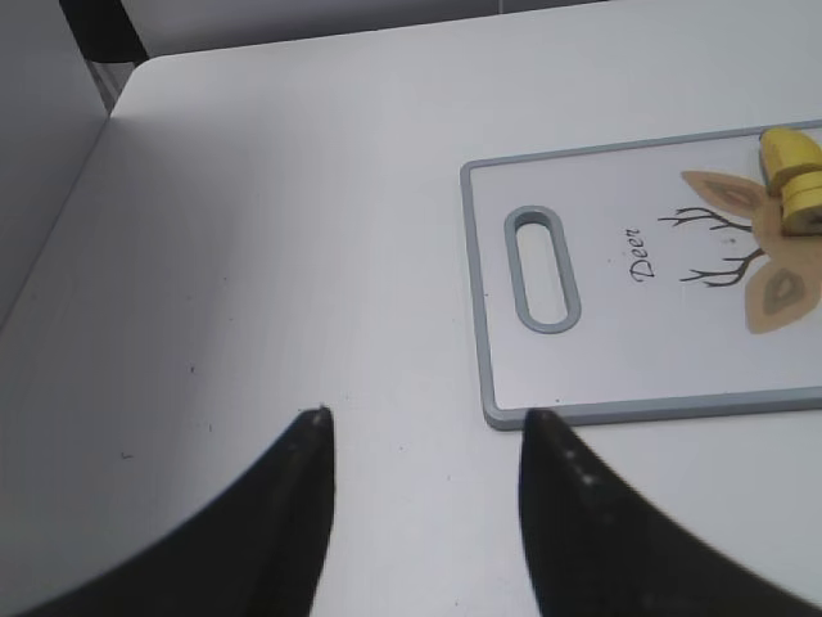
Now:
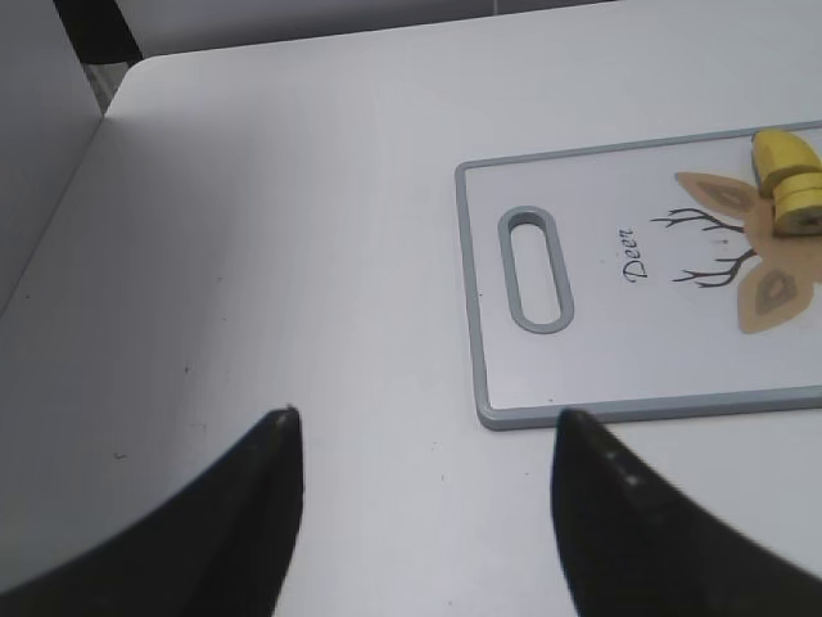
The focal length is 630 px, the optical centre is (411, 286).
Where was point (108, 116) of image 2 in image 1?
[113, 116]
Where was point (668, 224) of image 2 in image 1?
[675, 223]
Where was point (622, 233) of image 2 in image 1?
[628, 232]
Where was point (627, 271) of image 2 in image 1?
[634, 271]
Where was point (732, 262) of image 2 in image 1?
[740, 262]
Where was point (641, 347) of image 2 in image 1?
[648, 347]
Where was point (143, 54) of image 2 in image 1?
[148, 54]
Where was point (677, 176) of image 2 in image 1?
[684, 175]
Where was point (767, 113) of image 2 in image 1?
[774, 112]
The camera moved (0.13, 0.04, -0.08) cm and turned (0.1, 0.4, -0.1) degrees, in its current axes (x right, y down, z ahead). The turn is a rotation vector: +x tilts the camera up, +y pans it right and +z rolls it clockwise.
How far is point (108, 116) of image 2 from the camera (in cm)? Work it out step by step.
In image 1: (113, 116)
Lens distortion: small
With the camera's turn undone = (113, 116) rotated by (-0.1, -0.4, 0.1) degrees = (108, 116)
Parallax in x = 108 - 108 = 0 px, too small to triangulate
Depth by eye ≈ 59.7 cm
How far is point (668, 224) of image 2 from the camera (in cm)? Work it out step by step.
In image 1: (675, 223)
Lens distortion: small
With the camera's turn undone = (675, 223) rotated by (-0.1, -0.4, 0.1) degrees = (670, 225)
Parallax in x = 670 - 668 = 2 px, too small to triangulate
Depth by eye ≈ 42.6 cm
